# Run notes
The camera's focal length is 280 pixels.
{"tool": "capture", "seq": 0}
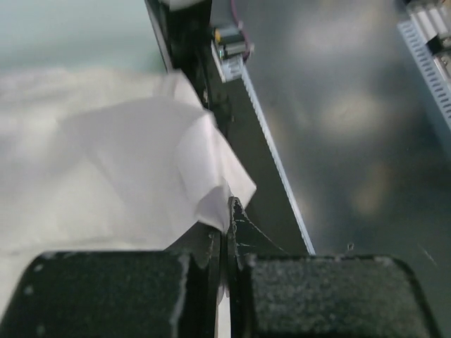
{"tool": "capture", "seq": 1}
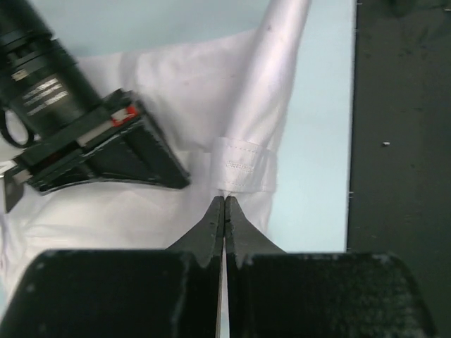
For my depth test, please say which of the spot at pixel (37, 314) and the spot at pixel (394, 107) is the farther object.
The spot at pixel (394, 107).
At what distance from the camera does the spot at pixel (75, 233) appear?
27.5 centimetres.
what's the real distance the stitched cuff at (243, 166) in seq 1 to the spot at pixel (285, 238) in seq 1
13.9 centimetres.
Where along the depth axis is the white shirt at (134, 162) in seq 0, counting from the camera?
40.7 centimetres.
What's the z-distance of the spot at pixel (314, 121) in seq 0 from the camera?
46.9 centimetres.
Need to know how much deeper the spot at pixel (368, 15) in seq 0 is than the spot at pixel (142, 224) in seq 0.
14.6 centimetres.
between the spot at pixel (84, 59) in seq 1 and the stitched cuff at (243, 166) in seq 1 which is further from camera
The spot at pixel (84, 59) in seq 1.
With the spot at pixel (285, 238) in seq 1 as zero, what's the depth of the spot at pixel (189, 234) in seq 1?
-17.7 centimetres.
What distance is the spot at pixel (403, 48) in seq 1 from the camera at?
24.9 centimetres.
